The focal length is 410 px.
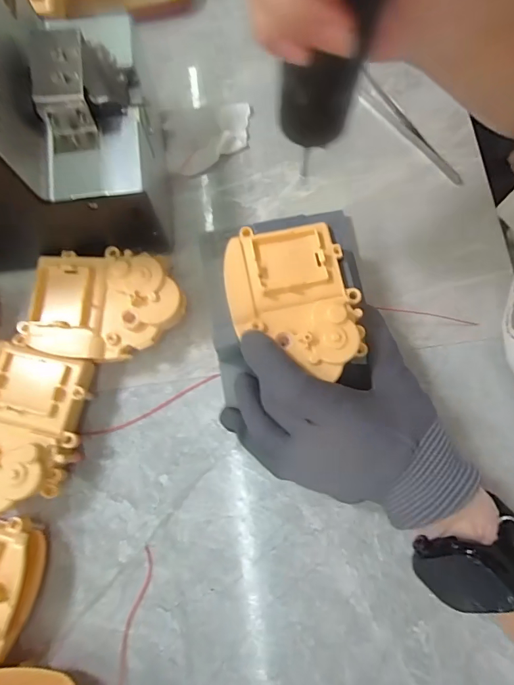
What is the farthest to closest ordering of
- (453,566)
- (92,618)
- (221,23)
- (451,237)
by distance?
(221,23) → (451,237) → (92,618) → (453,566)

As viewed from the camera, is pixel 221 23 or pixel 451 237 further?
pixel 221 23

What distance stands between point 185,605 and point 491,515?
0.188 meters

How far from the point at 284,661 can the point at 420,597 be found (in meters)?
0.093

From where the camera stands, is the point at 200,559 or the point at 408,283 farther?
the point at 408,283

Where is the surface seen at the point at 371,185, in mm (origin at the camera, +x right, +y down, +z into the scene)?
(88, -121, 314)

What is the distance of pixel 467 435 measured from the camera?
278mm

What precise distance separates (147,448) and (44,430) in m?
0.064

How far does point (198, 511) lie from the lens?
267mm

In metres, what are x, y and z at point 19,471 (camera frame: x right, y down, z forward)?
(-0.137, 0.075, 0.236)

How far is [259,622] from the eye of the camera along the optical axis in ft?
0.826

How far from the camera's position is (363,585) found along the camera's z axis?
0.256 metres

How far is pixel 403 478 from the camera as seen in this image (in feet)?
0.738

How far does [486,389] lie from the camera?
0.928ft

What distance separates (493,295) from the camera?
0.969 feet

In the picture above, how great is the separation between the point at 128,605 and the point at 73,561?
45mm

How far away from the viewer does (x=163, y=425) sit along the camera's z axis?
27.8 centimetres

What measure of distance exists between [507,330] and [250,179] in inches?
8.45

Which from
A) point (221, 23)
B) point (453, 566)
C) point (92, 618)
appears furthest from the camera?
point (221, 23)

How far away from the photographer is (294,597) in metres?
0.257

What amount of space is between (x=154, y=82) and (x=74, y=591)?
0.376 m

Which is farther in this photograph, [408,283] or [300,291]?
[408,283]

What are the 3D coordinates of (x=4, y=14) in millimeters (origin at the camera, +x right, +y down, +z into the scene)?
(-128, -166, 207)
